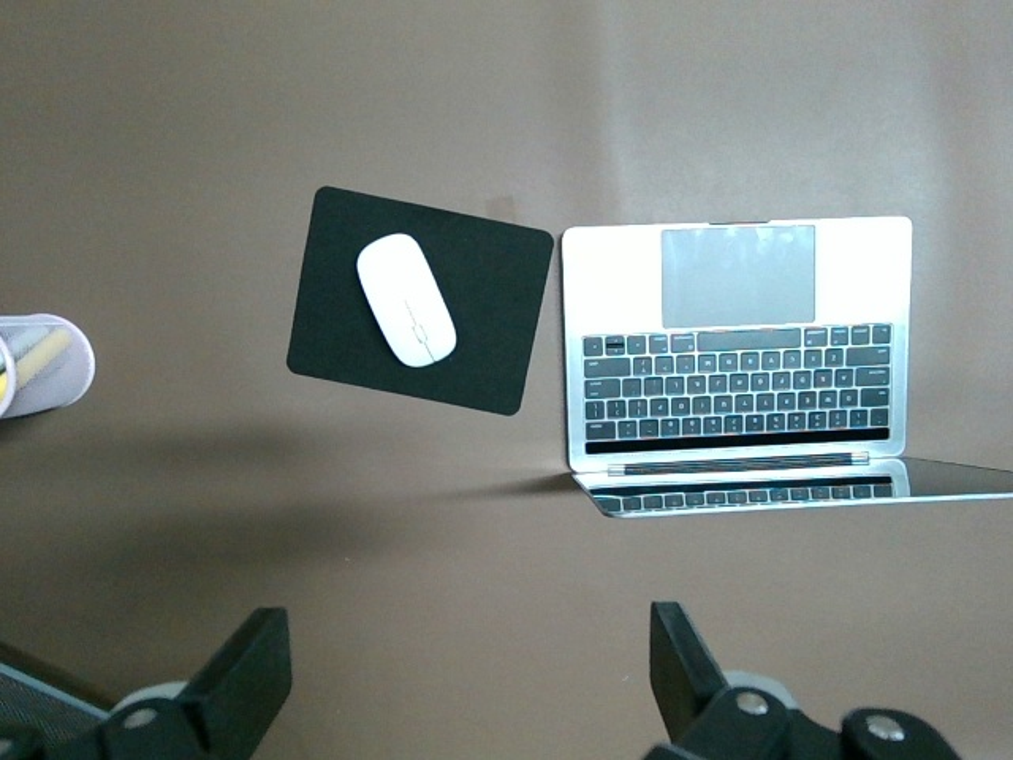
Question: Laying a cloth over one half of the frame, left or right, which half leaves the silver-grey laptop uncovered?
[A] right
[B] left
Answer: B

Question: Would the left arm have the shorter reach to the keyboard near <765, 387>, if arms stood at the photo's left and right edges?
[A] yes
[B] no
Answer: B

